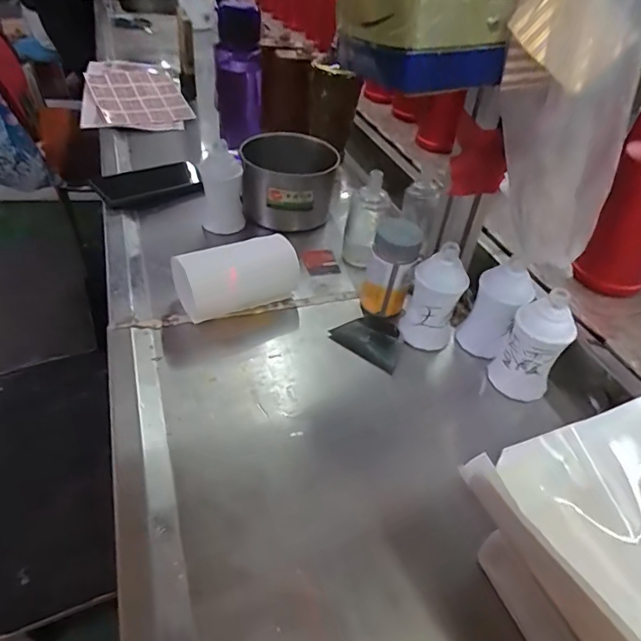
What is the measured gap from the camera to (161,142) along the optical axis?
959 mm

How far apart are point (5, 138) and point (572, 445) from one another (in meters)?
1.233

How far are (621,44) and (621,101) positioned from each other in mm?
37

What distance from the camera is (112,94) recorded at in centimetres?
92.1

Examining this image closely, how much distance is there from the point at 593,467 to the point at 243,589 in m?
0.275

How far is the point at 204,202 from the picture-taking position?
729mm

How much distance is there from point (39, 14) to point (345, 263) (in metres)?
2.162

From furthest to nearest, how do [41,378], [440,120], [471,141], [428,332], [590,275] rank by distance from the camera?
[41,378] > [440,120] > [590,275] > [428,332] > [471,141]

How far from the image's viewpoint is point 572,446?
368 millimetres

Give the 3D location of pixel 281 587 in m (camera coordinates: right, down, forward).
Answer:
(-0.028, 0.192, 0.342)

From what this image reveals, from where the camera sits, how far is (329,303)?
1.916 feet

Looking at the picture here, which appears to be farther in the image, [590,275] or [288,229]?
[288,229]

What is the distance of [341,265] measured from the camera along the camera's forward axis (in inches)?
24.90

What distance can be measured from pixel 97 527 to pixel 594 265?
3.097 feet

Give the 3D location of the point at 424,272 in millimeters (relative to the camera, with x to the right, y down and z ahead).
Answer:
(110, -50, 503)

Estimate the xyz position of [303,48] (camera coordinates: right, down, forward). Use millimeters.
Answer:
(-30, -488, 852)

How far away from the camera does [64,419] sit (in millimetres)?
1043

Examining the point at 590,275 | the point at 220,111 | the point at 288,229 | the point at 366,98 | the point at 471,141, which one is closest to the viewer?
the point at 471,141

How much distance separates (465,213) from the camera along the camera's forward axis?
1.724 ft

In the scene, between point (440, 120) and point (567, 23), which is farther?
point (440, 120)

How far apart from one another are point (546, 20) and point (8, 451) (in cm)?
121.1

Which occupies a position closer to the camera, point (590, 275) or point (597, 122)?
point (597, 122)

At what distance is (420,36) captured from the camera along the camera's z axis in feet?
1.097
